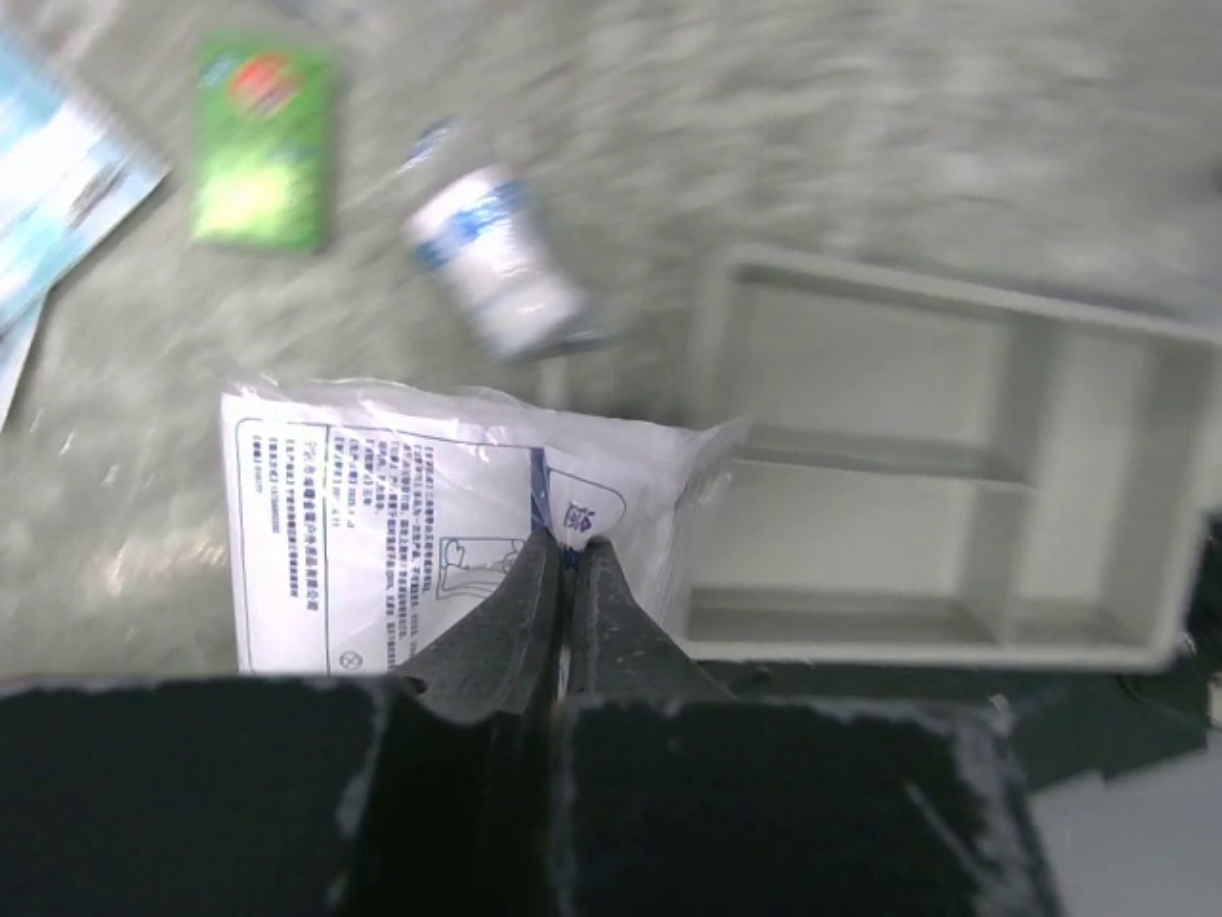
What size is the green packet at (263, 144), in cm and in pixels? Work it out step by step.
Real size ≈ 5.9 cm
Opposite edges: (260, 244), (267, 38)
Size in the image = √((267 - 260)² + (244 - 38)²) = 206 px
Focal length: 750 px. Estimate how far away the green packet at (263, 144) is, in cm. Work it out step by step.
Distance from the camera = focal length × real size / size in the image = 750 × 5.9 / 206 = 21.5 cm
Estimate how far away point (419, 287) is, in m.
0.25
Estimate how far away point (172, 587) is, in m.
0.25
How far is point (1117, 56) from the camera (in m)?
0.31
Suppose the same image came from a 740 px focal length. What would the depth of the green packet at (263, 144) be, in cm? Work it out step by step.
Distance from the camera = focal length × real size / size in the image = 740 × 5.9 / 206 = 21.2 cm
